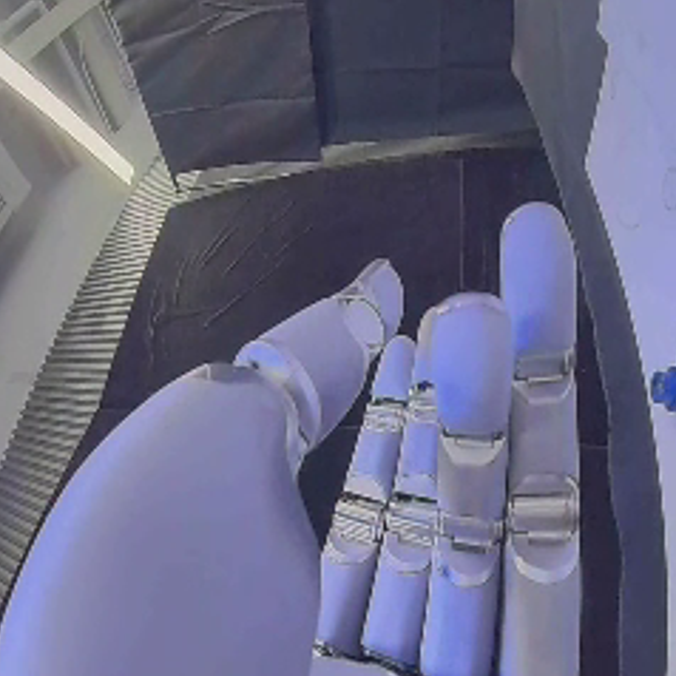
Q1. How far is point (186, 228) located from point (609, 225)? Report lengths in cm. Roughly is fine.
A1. 133

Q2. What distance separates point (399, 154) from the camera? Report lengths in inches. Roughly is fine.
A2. 48

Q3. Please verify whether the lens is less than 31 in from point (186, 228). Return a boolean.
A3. False

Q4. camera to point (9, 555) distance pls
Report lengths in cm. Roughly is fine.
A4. 79

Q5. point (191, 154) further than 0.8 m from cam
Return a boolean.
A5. True

